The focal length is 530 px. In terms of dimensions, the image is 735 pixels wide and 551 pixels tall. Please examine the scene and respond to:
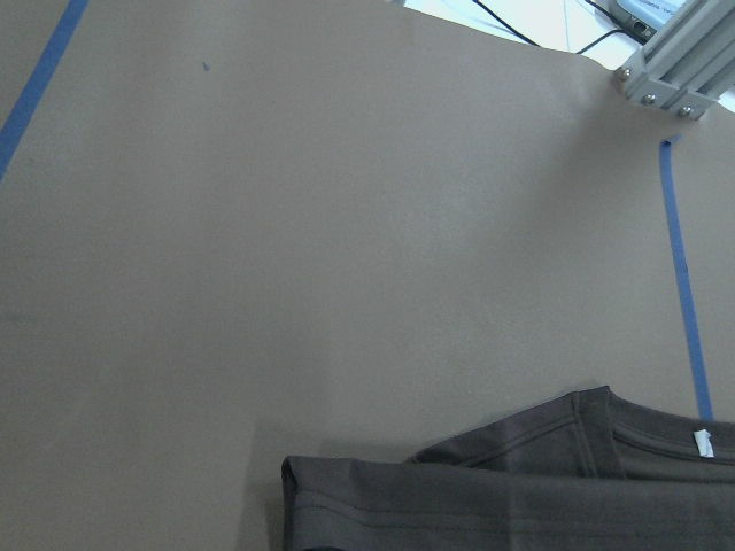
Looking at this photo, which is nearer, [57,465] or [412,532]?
[57,465]

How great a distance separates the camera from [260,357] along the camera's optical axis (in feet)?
0.836

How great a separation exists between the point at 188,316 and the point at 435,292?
0.129m

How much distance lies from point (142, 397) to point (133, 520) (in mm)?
49

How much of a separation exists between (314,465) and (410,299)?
0.100 metres

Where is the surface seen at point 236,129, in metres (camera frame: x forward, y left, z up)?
(0.302, 0.075, 0.085)

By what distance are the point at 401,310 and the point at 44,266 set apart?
0.172 metres

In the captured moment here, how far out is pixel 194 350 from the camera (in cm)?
24.8

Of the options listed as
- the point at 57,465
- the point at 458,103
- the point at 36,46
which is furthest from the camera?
the point at 458,103

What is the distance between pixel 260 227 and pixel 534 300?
0.161 meters

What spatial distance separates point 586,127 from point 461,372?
215 mm

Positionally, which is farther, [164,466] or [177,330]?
[177,330]

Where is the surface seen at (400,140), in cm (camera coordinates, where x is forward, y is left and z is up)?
(33.1, -2.0, 8.6)

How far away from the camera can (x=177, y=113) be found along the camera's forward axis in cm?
29.6

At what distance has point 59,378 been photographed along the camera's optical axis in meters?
0.228

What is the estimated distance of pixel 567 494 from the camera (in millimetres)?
265

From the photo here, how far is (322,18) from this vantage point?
35.5 cm

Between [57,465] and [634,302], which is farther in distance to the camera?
[634,302]

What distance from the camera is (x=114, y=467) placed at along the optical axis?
8.67 inches

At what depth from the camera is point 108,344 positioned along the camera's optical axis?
239 millimetres

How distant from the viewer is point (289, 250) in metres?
0.281

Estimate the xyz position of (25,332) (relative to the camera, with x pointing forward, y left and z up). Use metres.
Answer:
(0.232, 0.149, -0.023)

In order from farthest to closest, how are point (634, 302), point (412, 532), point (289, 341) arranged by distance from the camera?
1. point (634, 302)
2. point (289, 341)
3. point (412, 532)
